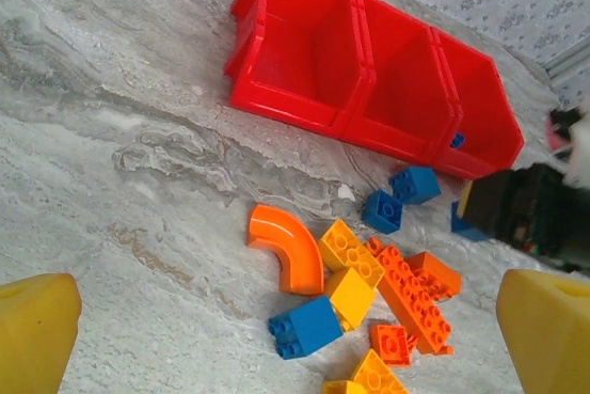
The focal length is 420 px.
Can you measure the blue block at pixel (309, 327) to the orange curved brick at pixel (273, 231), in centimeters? 8.0 cm
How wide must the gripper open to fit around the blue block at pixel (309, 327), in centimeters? 3.2 cm
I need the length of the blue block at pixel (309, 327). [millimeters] 48 mm
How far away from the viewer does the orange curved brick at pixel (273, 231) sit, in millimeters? 347 mm
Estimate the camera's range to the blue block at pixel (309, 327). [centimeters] 30.3 cm
